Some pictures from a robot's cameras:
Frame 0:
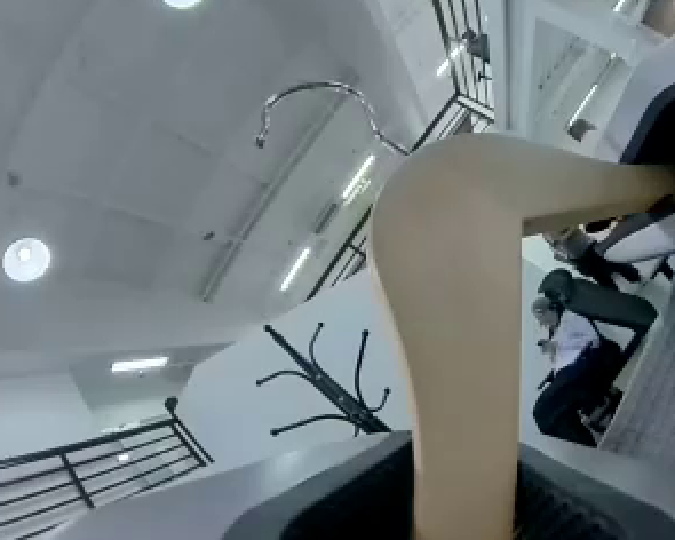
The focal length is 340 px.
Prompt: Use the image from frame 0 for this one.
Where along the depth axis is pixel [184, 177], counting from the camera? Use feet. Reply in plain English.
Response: About 17.4 ft.

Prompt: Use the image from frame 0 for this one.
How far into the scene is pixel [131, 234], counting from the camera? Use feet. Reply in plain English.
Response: 17.0 ft, roughly.

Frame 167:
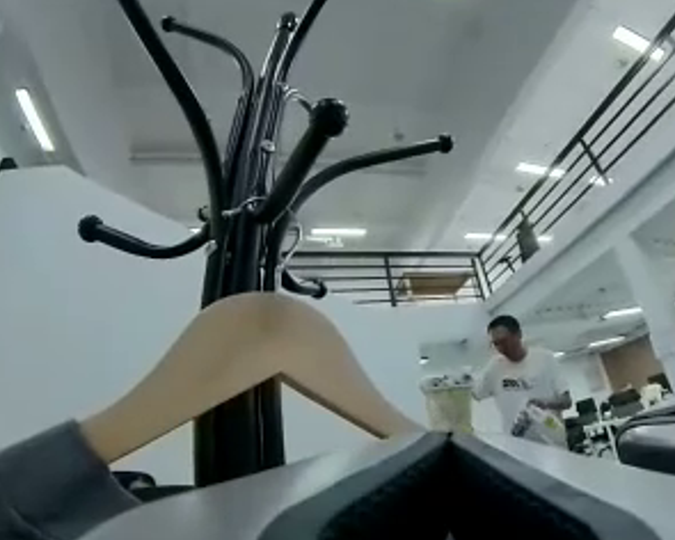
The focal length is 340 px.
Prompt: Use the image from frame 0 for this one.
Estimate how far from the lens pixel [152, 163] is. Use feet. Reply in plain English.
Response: It's about 15.8 ft away.

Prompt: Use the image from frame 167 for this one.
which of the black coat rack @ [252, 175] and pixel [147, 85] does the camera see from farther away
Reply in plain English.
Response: The farther one is pixel [147, 85].

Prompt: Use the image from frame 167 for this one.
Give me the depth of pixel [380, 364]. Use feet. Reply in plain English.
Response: Approximately 8.5 ft.

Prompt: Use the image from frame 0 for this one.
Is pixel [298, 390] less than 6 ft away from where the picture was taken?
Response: No.

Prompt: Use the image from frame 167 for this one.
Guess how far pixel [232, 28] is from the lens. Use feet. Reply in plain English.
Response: Looks like 13.6 ft.

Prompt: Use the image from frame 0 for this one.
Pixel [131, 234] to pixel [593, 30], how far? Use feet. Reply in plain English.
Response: Estimated: 20.1 ft.

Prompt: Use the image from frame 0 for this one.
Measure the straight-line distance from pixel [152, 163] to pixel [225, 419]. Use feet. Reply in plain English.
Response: 11.5 ft

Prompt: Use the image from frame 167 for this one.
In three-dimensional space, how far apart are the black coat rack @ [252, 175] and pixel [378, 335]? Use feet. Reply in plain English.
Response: The distance is about 8.1 ft.

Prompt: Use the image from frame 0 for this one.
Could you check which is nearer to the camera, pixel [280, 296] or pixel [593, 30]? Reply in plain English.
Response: That's pixel [593, 30].

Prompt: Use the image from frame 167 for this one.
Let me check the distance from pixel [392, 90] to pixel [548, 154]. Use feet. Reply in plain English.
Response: Best guess: 10.8 ft.

